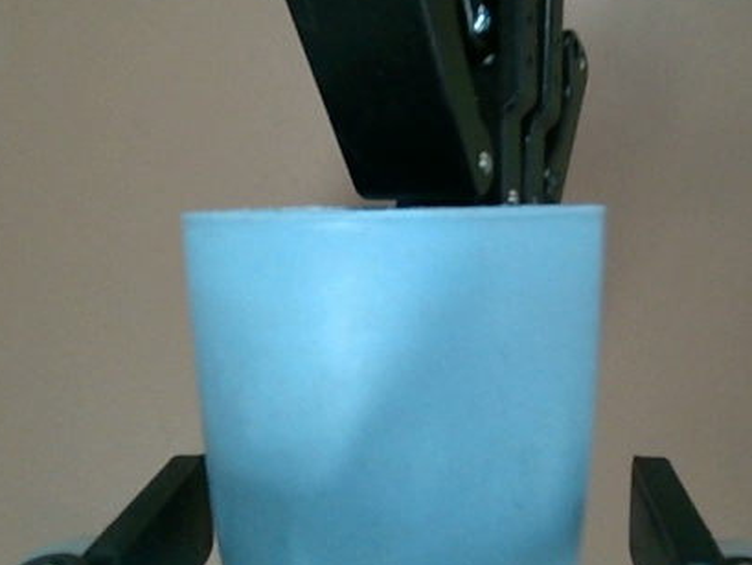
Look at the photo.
- Is the cup at pixel (396, 427) positioned less than 110 mm from the arm's fingertips? Yes or no?
- yes
